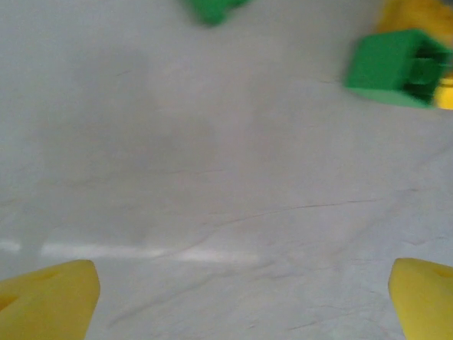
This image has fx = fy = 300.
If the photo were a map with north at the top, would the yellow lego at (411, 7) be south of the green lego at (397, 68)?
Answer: no
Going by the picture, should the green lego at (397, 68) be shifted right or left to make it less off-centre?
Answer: left
